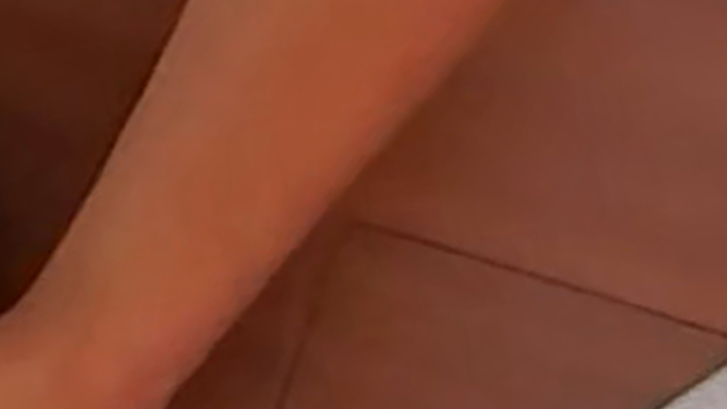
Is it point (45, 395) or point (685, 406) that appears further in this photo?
point (685, 406)

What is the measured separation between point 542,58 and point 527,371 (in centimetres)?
10.8

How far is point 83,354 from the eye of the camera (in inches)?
13.82

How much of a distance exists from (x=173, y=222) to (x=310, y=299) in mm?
117

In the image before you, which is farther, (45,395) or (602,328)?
(602,328)

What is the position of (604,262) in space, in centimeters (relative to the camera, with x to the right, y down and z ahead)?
(8.0, 1.9, 46.7)

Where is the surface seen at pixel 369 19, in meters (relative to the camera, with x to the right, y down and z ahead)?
(0.001, -0.044, 0.336)

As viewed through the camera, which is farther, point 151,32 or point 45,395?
point 151,32

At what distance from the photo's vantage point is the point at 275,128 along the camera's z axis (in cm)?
34.2

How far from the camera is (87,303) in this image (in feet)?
1.156

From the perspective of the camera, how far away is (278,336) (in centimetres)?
45.8

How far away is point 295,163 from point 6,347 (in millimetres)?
86

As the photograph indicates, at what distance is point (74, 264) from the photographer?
0.357 m

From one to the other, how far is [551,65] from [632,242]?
6.7cm

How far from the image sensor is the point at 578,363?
0.457 metres

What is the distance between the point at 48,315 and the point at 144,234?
1.25 inches

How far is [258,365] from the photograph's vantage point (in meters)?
0.456

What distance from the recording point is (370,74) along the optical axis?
33.9 centimetres

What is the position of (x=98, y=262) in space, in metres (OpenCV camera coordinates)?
(-0.067, 0.015, 0.354)

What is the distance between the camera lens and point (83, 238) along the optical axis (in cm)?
35.9

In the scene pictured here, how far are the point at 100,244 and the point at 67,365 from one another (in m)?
0.032
